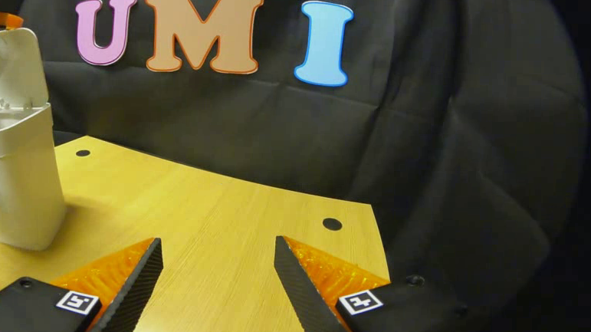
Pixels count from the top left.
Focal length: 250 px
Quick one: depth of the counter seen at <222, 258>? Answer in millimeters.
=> About 435 millimeters.
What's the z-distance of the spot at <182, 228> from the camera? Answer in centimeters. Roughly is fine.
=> About 48 centimeters.
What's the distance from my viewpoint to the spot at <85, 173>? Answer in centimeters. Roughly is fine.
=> About 54 centimeters.
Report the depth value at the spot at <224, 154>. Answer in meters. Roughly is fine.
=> About 0.81 meters.
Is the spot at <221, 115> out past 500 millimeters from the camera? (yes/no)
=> Yes.
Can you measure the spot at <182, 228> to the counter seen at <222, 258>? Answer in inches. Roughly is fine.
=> About 5 inches.
